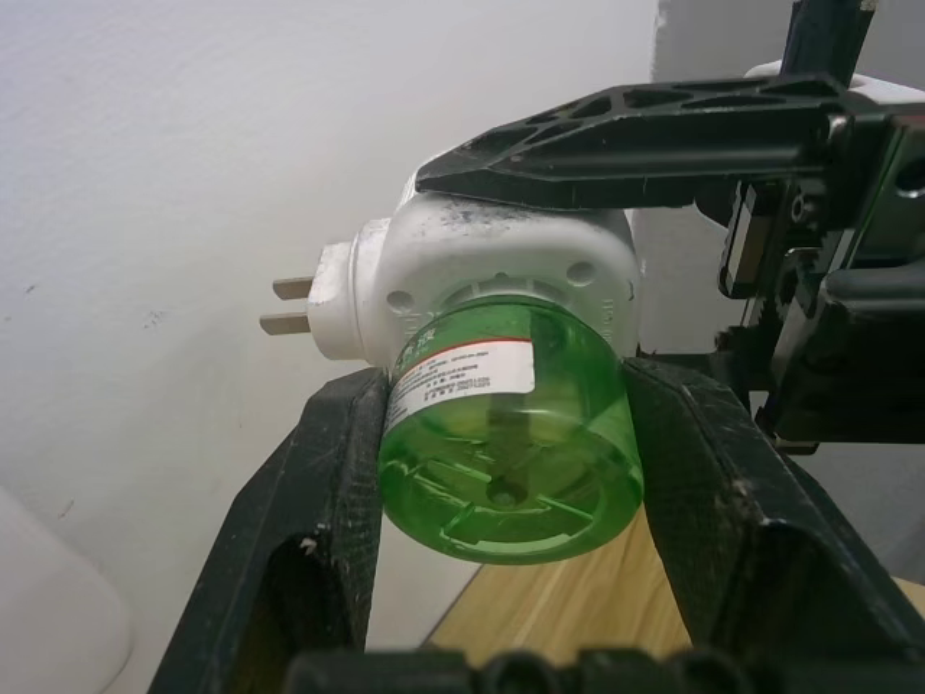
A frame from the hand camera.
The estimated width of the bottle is 3.8 centimeters.
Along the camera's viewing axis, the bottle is 8.6 centimeters out.
